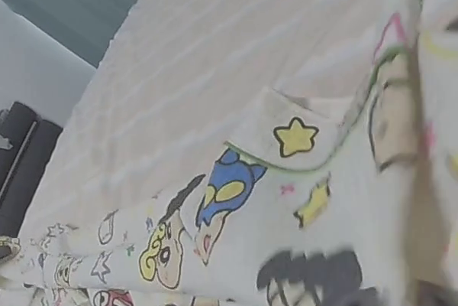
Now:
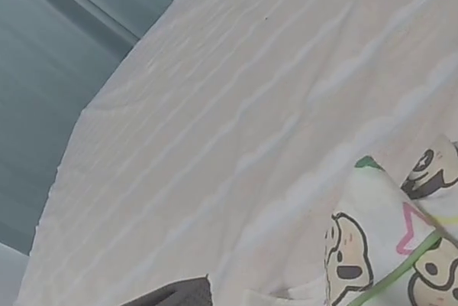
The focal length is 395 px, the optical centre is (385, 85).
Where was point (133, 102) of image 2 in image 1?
out of view
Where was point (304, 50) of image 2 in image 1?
out of view
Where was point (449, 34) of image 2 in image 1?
out of view
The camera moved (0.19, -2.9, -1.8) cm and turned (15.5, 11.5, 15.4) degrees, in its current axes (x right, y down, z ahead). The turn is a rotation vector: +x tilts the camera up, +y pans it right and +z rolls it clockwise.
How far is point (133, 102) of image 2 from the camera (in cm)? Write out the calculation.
Match in image 1: out of view, so can't triangulate
Estimated depth: about 71.9 cm
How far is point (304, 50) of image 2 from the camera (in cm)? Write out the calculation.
Match in image 1: out of view, so can't triangulate
Estimated depth: about 36.2 cm
